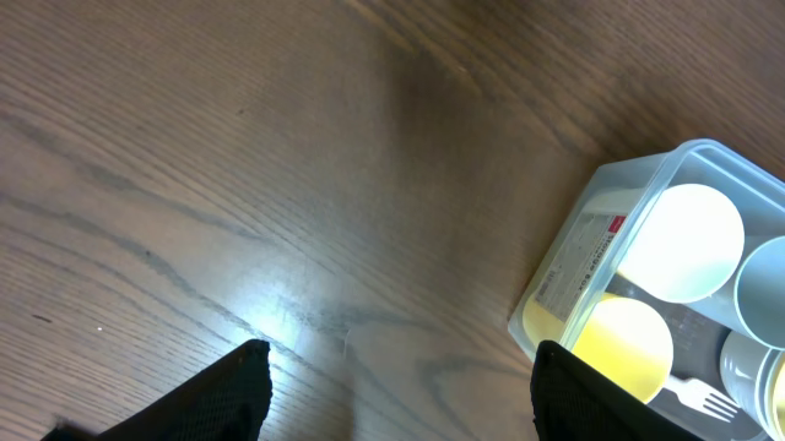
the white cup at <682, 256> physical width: 6.5 cm.
